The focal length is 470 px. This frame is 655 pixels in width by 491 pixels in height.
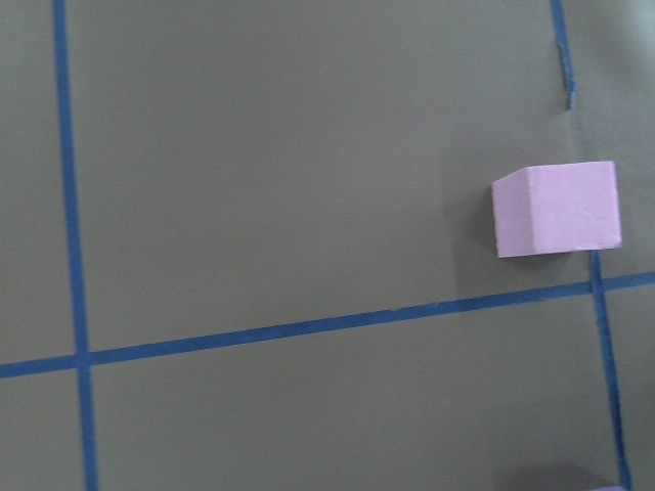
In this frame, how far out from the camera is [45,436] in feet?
1.14

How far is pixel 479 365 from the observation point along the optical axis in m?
0.37

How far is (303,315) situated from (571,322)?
214mm

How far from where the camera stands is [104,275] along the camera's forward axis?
0.36 meters

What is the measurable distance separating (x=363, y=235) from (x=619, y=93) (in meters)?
0.25

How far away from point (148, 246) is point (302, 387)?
15.9 centimetres

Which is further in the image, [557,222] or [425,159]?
[425,159]

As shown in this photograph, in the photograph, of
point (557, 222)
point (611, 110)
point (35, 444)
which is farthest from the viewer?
point (611, 110)

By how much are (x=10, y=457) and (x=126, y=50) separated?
1.043 feet

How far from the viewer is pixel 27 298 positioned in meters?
0.35

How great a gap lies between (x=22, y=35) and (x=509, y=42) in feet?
1.27

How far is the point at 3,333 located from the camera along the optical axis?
1.150 ft

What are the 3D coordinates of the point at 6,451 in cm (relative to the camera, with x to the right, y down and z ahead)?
(-23.5, 15.0, 34.5)

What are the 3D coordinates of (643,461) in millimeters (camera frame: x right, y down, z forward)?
(252, 171, 376)

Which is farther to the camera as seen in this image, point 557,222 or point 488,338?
point 488,338

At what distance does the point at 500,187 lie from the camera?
365mm

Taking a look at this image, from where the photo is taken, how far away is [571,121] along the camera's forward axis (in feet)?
1.28

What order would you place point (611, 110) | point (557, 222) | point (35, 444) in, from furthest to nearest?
point (611, 110) → point (35, 444) → point (557, 222)

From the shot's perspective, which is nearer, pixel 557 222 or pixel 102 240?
pixel 557 222

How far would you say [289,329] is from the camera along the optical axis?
0.36 meters

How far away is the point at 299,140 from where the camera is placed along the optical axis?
1.228ft

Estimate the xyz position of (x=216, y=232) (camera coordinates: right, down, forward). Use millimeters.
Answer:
(-85, -11, 365)

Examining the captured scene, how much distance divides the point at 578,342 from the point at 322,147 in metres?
0.26
